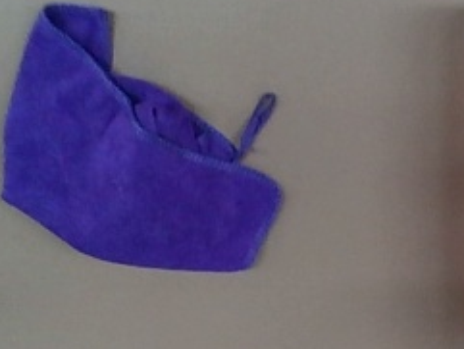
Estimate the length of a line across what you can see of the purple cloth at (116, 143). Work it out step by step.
Actual size ≈ 19.4 cm
Edges: (14, 92), (272, 221)
Size in the image = √((272 - 14)² + (221 - 92)²) = 288 px
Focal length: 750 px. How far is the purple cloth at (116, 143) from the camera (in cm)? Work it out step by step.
Depth = focal length × actual size / size in the image = 750 × 19.4 / 288 = 50.5 cm
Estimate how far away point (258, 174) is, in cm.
52.0
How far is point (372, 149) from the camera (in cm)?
52.0
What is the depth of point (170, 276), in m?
0.547
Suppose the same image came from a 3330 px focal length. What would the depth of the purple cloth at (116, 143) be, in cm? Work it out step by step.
Depth = focal length × actual size / size in the image = 3330 × 19.4 / 288 = 224.3 cm
